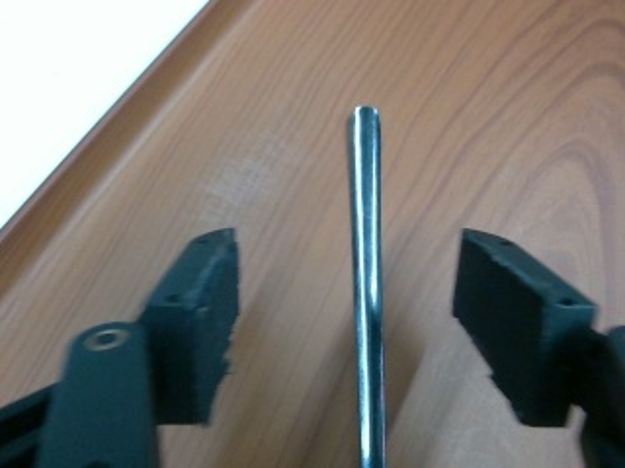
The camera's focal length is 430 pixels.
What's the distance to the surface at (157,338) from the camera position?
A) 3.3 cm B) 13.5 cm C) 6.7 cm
C
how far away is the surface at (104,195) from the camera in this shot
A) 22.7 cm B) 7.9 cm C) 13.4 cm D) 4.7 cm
C
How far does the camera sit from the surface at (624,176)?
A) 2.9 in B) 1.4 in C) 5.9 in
C
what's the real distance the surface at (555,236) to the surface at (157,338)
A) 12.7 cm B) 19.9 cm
A
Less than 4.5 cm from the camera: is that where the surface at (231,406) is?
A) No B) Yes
A
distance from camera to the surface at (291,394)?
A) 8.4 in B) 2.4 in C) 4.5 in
C
